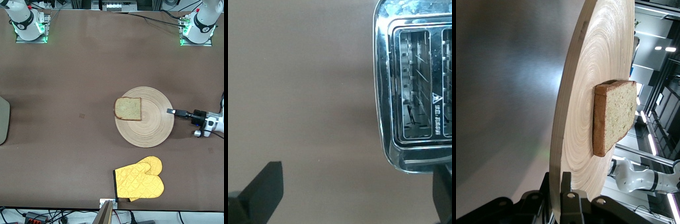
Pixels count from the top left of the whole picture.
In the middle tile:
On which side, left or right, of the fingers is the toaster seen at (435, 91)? right
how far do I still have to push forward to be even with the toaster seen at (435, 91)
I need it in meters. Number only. 0.164
